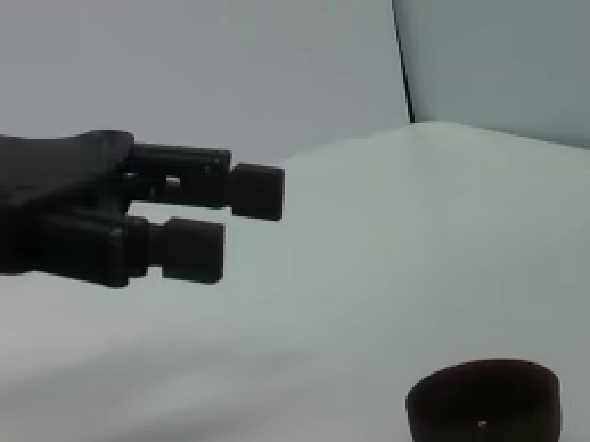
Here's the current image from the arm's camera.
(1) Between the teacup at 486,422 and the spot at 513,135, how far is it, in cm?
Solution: 45.6
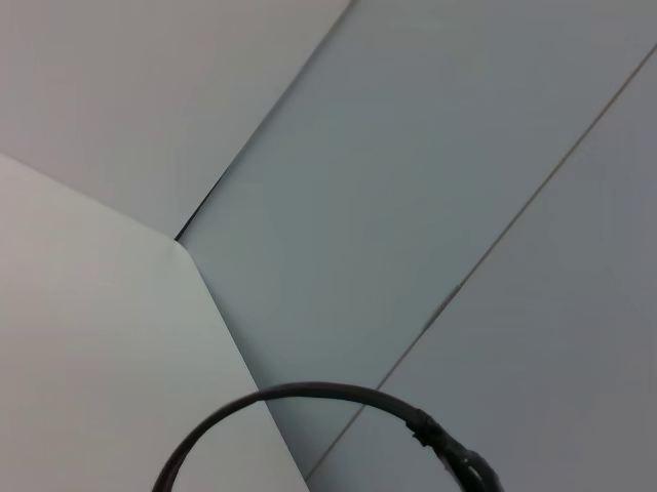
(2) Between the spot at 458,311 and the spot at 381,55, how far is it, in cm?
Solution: 32.3
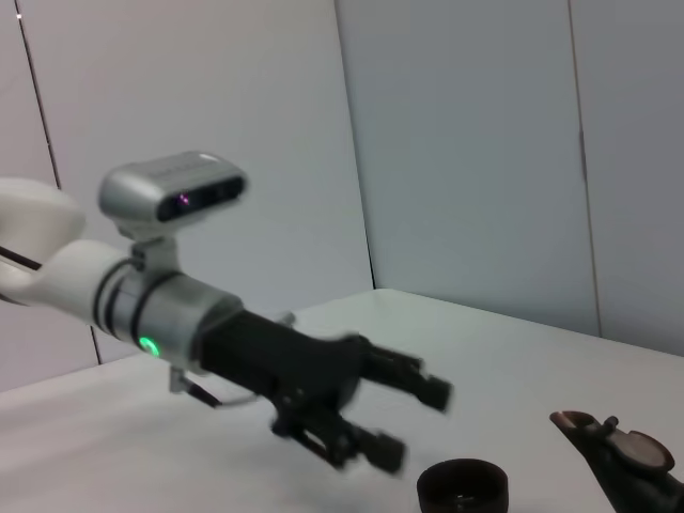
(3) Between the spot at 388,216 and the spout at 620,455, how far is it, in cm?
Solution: 68.0
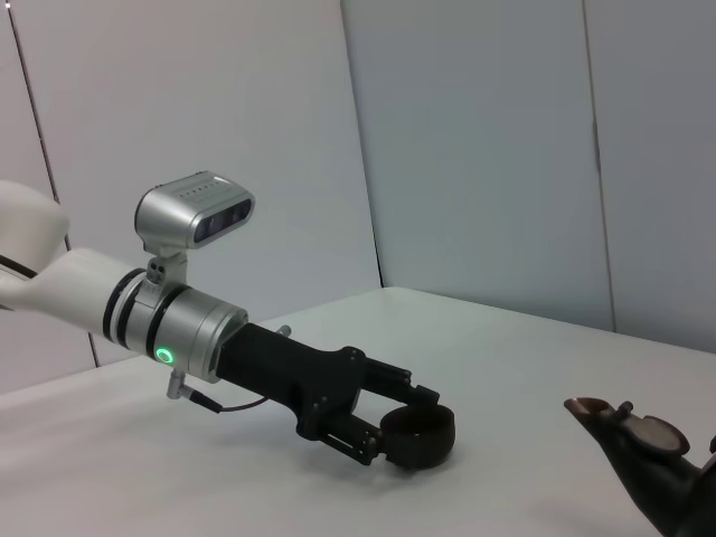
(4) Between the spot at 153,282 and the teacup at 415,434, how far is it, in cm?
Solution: 20.2
